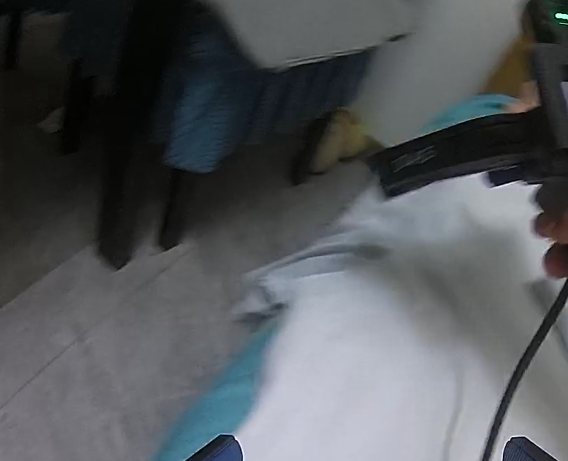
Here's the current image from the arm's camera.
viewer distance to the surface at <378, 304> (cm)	30.1
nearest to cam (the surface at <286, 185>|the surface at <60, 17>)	surface at <286, 185>
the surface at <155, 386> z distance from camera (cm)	65.1
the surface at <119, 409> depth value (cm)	61.2
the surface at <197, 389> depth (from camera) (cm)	66.9
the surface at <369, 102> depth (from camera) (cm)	113.4
